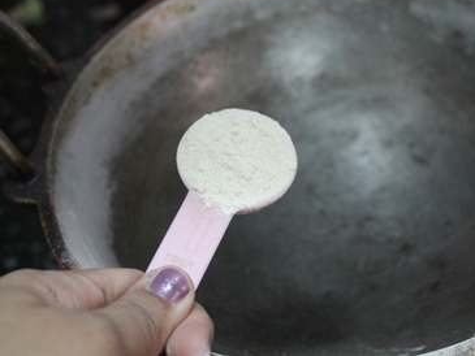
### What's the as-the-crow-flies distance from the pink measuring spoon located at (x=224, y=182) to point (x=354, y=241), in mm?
103

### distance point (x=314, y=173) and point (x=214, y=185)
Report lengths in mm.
111

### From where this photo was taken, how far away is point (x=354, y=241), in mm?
443

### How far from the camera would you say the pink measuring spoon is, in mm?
356

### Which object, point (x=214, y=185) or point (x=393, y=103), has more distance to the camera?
point (x=393, y=103)

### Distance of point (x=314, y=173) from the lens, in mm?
461

